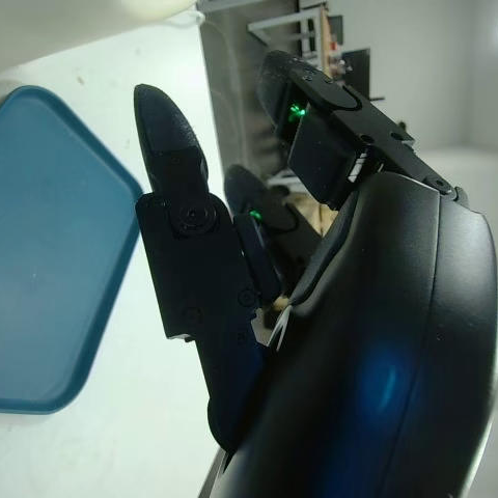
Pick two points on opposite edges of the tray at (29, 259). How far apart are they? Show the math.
Actual size ≈ 26.2 cm
Opposite edges: (48, 91), (48, 413)
Size in the image = 413 − 91 = 322 px
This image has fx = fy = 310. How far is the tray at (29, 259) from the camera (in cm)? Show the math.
Depth = focal length × actual size / size in the image = 310 × 26.2 / 322 = 25.2 cm
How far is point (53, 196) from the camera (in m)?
0.260
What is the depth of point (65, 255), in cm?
27.0
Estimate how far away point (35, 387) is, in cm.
24.4
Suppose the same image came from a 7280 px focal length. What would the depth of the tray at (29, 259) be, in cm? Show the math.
Depth = focal length × actual size / size in the image = 7280 × 26.2 / 322 = 592.3 cm
